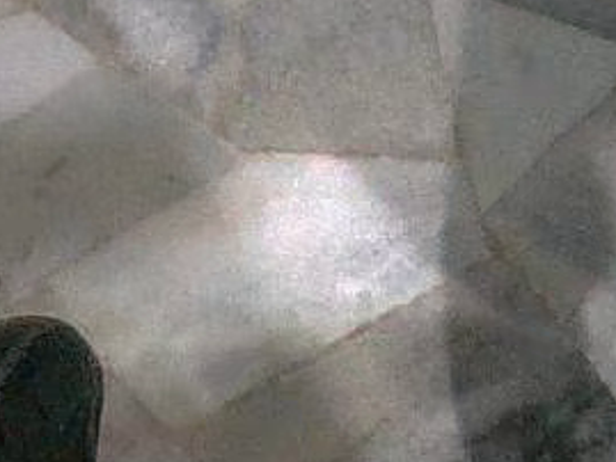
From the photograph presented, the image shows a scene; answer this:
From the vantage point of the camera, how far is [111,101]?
0.706 meters

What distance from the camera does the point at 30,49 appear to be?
721 millimetres

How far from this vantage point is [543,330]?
0.643 meters

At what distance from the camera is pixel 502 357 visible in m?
0.641

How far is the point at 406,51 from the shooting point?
0.697 meters

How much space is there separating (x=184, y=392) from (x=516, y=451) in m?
0.237

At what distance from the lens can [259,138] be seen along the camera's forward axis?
27.27 inches

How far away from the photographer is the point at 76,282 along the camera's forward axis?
67.8cm

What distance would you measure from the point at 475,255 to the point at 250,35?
0.234m

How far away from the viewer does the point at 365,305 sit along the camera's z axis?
65.7 cm

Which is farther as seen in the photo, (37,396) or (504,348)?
(504,348)

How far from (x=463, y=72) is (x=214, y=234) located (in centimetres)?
21.8

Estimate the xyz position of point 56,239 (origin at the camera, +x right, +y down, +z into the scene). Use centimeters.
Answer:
(-18.5, 0.7, 68.7)

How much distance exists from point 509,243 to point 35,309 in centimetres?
34.6

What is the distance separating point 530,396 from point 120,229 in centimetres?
31.7

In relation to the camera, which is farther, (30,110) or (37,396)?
(30,110)

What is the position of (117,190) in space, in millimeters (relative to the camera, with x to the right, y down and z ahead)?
(-140, -28, 690)

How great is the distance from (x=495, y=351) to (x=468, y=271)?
2.37 inches

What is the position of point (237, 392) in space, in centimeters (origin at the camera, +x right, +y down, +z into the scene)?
(-5.1, 11.5, 65.1)

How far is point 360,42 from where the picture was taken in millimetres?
701
